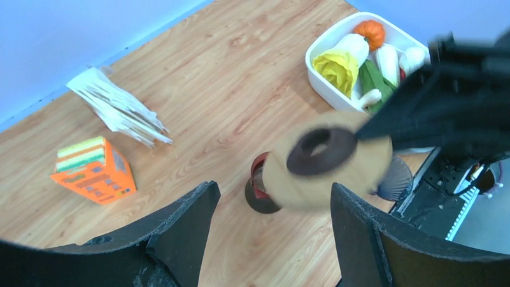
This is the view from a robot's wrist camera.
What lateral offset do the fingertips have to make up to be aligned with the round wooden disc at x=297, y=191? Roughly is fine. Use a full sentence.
Measured left/right from the fingertips, the round wooden disc at x=297, y=191 sits 2 cm right.
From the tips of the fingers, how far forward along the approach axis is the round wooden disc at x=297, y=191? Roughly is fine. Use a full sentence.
The remaining forward travel before the fingers are even with the round wooden disc at x=297, y=191 is 4 cm.
